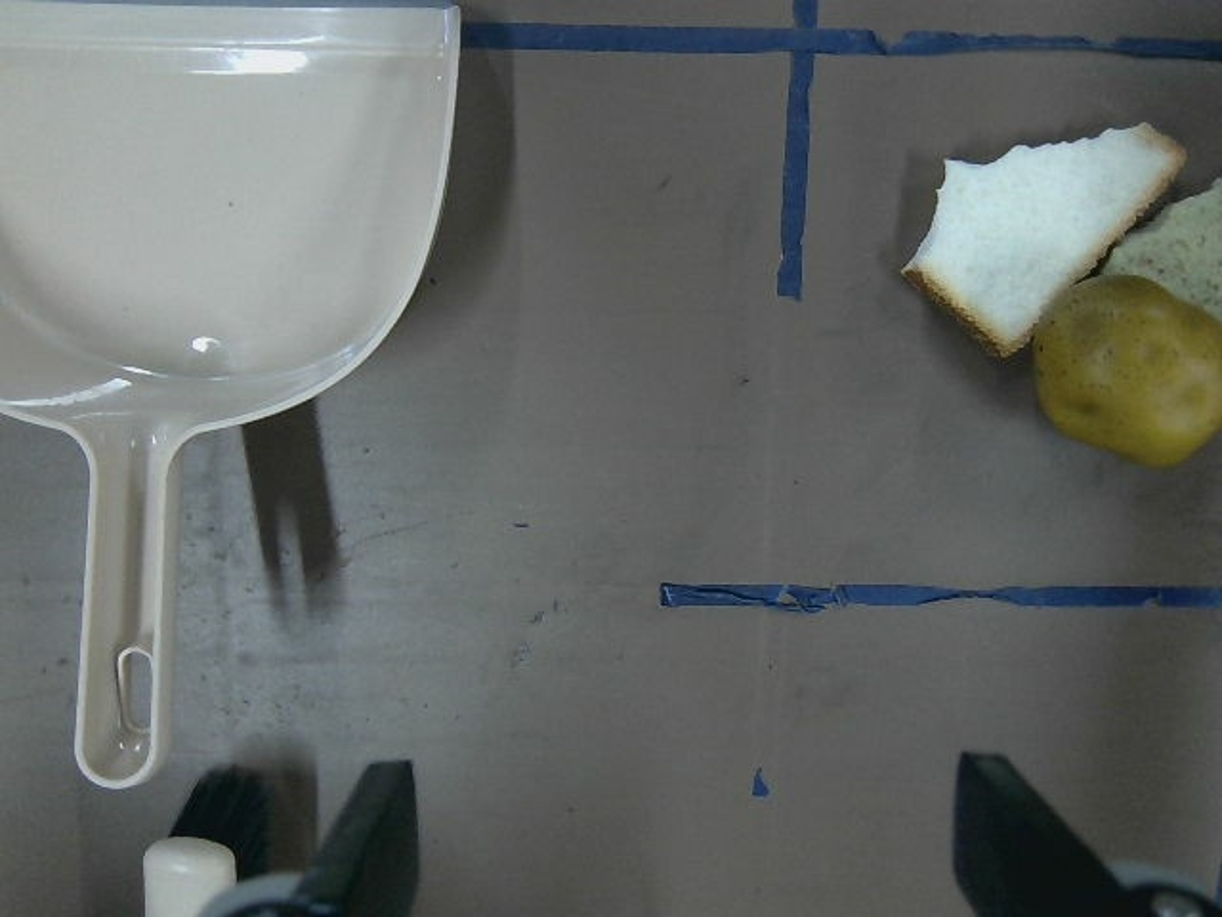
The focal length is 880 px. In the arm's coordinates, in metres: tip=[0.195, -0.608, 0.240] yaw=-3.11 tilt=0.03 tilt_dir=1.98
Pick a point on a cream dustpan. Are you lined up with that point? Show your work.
Cream dustpan: pixel (222, 172)
Where the gripper would land: (635, 521)
Offset right in the image: about -0.171 m
Offset up in the image: about 0.154 m
Image right, in the arm's axes = (cos(yaw), sin(yaw)) = (cos(-3.11), sin(-3.11)) = (-1.000, -0.032)
Image up, in the arm's axes = (-sin(yaw), cos(yaw)) = (0.032, -1.000)
Move = offset right * image right + offset up * image up = -0.171 * (-1.000, -0.032) + 0.154 * (0.032, -1.000) = (0.176, -0.149) m
Goal = tip + move = (0.195, -0.608) + (0.176, -0.149) = (0.371, -0.757) m
Length of the move = sqrt(0.176^2 + (-0.149)^2) = 0.231 m
Lined up (within 0.02 m)? 0.231 >= 0.02, so no
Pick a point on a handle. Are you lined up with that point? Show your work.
Handle: pixel (125, 692)
Where the gripper would land: (635, 521)
Offset right in the image: about -0.190 m
Offset up in the image: about -0.043 m
Image right, in the arm's axes = (cos(yaw), sin(yaw)) = (cos(-3.11), sin(-3.11)) = (-1.000, -0.032)
Image up, in the arm's axes = (-sin(yaw), cos(yaw)) = (0.032, -1.000)
Move = offset right * image right + offset up * image up = -0.190 * (-1.000, -0.032) + (-0.043) * (0.032, -1.000) = (0.189, 0.049) m
Goal = tip + move = (0.195, -0.608) + (0.189, 0.049) = (0.384, -0.559) m
Length of the move = sqrt(0.189^2 + 0.049^2) = 0.195 m
Lined up (within 0.02 m)? 0.195 >= 0.02, so no
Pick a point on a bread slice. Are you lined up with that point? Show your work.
Bread slice: pixel (1028, 220)
Where the gripper would land: (635, 521)
Offset right in the image: about 0.164 m
Offset up in the image: about 0.128 m
Image right, in the arm's axes = (cos(yaw), sin(yaw)) = (cos(-3.11), sin(-3.11)) = (-1.000, -0.032)
Image up, in the arm's axes = (-sin(yaw), cos(yaw)) = (0.032, -1.000)
Move = offset right * image right + offset up * image up = 0.164 * (-1.000, -0.032) + 0.128 * (0.032, -1.000) = (-0.160, -0.133) m
Goal = tip + move = (0.195, -0.608) + (-0.160, -0.133) = (0.035, -0.741) m
Length of the move = sqrt((-0.160)^2 + (-0.133)^2) = 0.208 m
Lined up (within 0.02 m)? 0.208 >= 0.02, so no
